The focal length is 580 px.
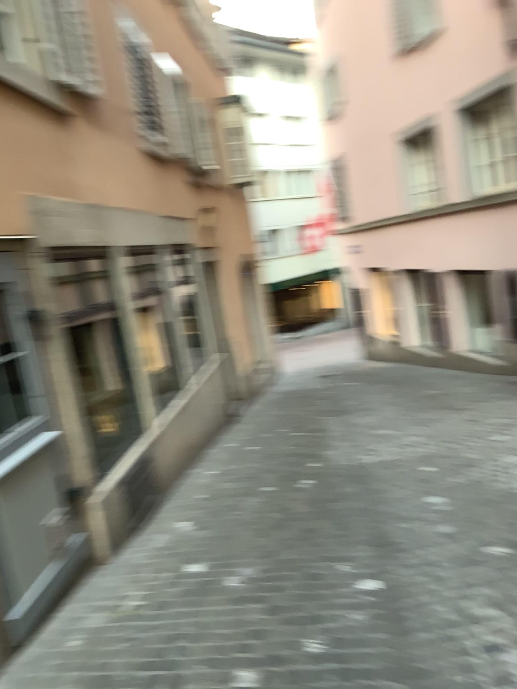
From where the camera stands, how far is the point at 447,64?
3.72m

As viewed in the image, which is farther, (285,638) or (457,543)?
(457,543)

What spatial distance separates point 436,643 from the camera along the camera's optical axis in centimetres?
248

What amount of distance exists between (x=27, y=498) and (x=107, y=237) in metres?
2.39

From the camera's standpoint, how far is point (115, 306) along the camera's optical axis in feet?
15.8

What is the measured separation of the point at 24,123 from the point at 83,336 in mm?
1455

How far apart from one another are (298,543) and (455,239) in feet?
8.64

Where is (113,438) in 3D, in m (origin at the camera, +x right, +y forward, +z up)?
(-1.14, 4.49, -0.75)

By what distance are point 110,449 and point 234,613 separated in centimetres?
186

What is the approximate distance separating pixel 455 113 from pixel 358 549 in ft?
9.00

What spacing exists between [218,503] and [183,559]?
1.02 m

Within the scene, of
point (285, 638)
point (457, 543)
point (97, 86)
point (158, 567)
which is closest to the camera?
point (285, 638)

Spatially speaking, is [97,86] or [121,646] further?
[97,86]

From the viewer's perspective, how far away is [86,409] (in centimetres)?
405

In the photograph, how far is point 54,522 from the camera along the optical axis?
3283mm

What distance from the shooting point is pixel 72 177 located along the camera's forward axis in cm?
420

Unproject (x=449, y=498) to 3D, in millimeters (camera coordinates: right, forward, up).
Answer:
(1351, 4086, -1104)

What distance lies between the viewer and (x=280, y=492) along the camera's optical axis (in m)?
4.73

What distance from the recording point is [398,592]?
9.65 ft

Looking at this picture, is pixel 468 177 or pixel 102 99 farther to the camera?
pixel 102 99

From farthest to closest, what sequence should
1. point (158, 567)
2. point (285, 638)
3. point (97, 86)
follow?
point (97, 86) > point (158, 567) > point (285, 638)

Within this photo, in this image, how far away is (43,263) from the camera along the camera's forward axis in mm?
3521

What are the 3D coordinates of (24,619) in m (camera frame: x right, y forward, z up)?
(-1.18, 2.89, -1.39)
